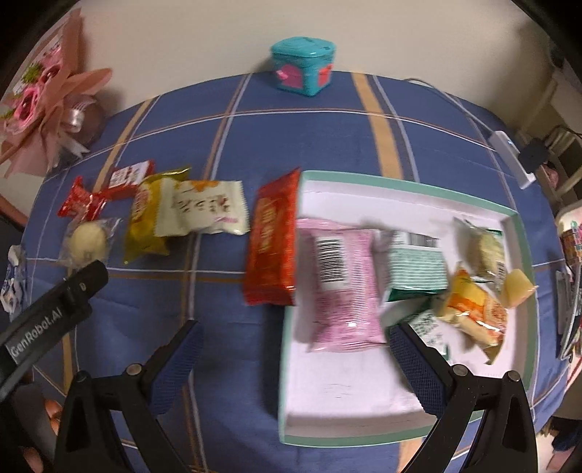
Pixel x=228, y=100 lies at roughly 0.287 meters from the camera.
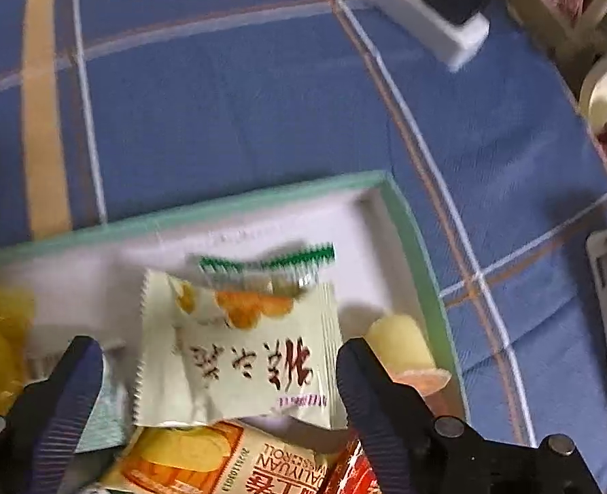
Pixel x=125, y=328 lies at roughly 0.201 meters from the camera.
